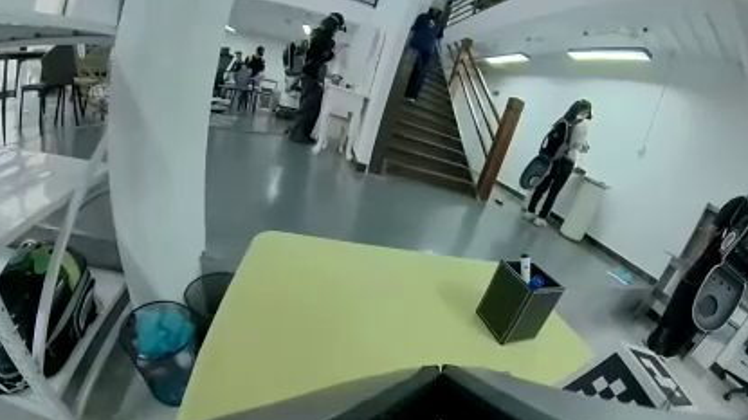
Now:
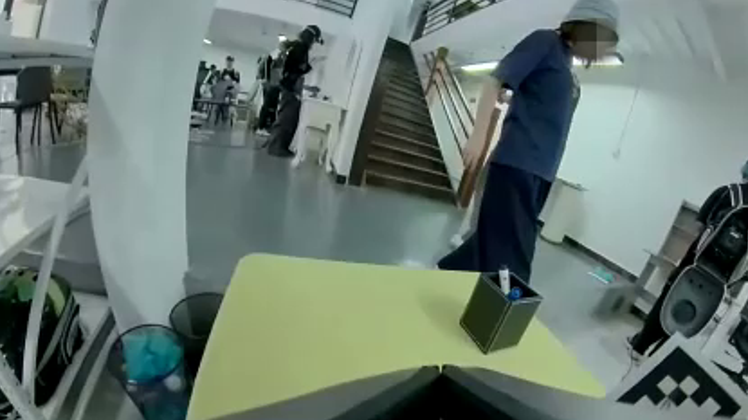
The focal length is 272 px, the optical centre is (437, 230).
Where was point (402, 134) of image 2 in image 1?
[424, 124]
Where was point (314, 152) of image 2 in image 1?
[335, 140]
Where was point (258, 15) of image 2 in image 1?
[281, 3]
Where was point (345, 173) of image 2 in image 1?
[365, 162]
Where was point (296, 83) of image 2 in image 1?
[319, 71]
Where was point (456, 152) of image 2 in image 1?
[478, 144]
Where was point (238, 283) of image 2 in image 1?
[249, 263]
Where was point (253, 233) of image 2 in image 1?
[272, 217]
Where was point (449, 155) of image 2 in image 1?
[470, 147]
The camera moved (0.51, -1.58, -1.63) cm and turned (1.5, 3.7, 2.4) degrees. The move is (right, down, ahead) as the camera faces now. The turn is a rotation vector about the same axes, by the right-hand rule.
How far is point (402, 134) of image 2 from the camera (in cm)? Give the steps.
In image 1: (424, 124)
Lens distortion: small
With the camera's turn undone = (424, 124) rotated by (-1.5, -3.7, -2.4) degrees = (402, 133)
Disparity in y = 133 − 134 = -1 px, too small to triangulate
Depth ≈ 351.4 cm
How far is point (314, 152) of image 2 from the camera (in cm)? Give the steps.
In image 1: (335, 140)
Lens distortion: too large to triangulate
Depth ≈ 305.6 cm
